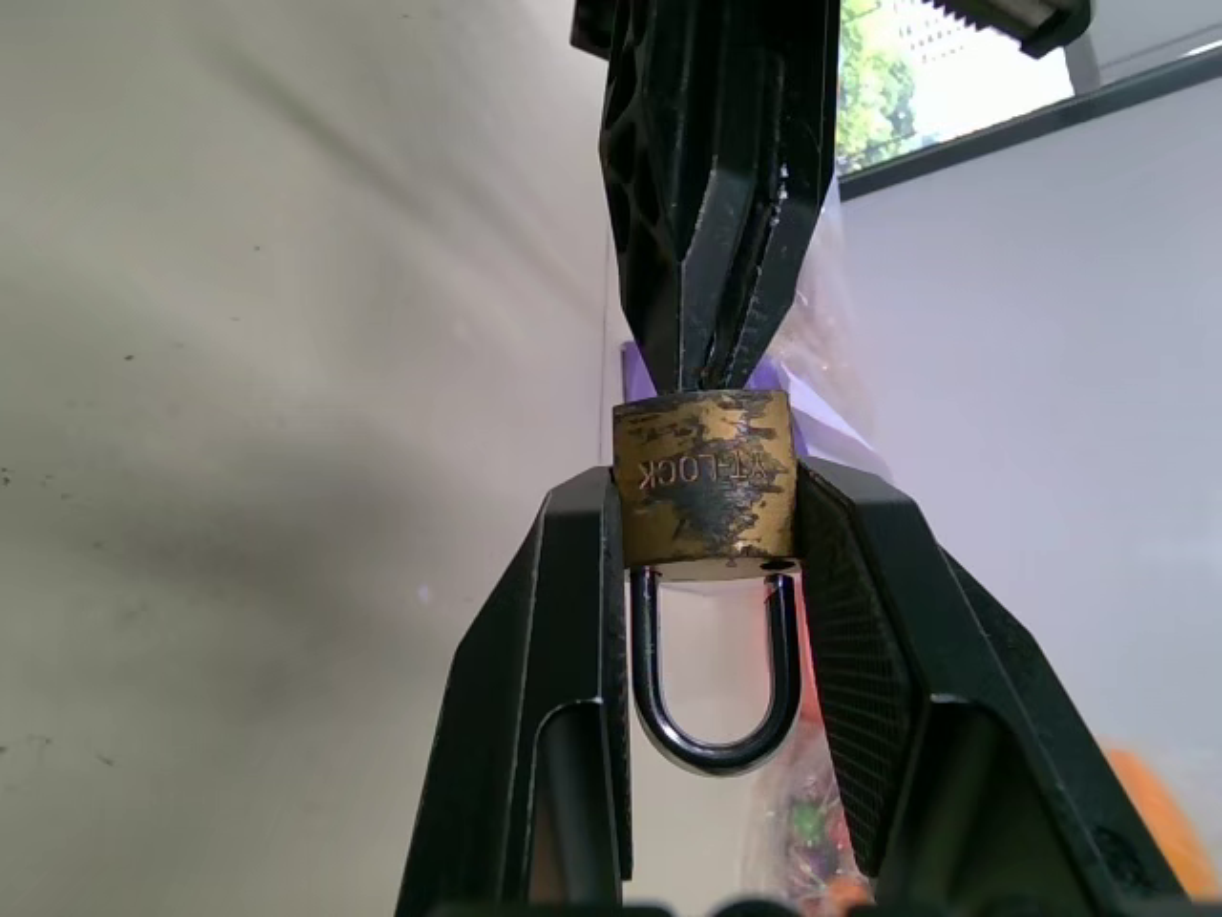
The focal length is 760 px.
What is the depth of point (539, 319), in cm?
31.9
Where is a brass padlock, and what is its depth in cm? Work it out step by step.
Location: (707, 467)
Edges: (619, 489), (795, 482)
Size in pixels = sqrt((795 - 619)**2 + (489 - 482)**2) = 176 px
Actual size ~ 2.2 cm
Distance from the camera = focal length * actual size / size in pixels = 760 * 2.2 / 176 = 9.5 cm
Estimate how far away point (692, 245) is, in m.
0.10
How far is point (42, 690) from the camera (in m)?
0.13
